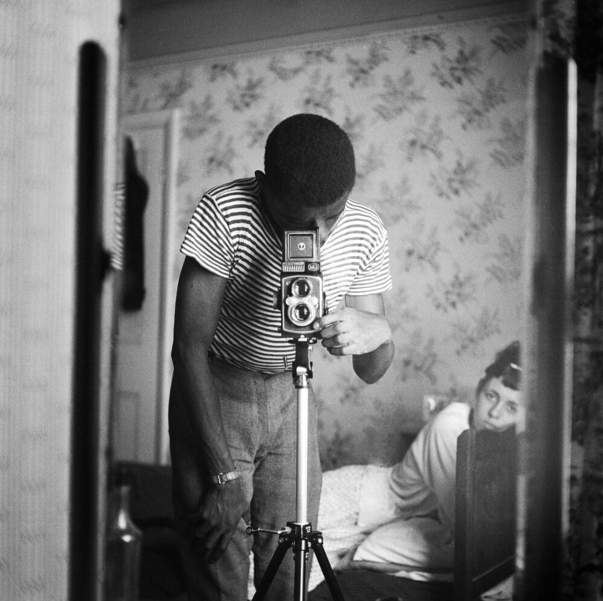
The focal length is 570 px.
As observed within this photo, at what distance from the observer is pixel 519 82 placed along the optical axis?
804 mm

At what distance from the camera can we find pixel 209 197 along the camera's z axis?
825 millimetres

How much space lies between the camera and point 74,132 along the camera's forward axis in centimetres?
92

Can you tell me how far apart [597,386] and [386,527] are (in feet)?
1.16

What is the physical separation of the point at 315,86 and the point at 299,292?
1.13 feet

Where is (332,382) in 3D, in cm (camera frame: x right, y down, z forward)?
(4, 12, 83)

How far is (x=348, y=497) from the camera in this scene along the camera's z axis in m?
0.83

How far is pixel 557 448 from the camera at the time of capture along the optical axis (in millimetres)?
670

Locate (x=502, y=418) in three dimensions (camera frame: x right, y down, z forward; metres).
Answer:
(0.29, 0.17, 0.82)

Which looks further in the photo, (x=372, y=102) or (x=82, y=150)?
(x=372, y=102)

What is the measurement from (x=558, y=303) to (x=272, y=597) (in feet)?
1.79

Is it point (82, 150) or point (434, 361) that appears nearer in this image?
point (82, 150)

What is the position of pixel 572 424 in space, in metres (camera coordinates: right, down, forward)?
(0.37, 0.17, 0.79)

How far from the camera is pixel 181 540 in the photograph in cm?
83

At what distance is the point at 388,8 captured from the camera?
0.85 m

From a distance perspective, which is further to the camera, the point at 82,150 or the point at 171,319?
the point at 171,319

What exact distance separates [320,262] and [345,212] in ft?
0.32

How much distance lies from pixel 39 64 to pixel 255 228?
462 millimetres

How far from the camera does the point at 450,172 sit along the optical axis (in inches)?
33.5

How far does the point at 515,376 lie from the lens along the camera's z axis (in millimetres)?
798

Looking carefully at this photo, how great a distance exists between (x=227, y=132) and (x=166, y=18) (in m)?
0.19
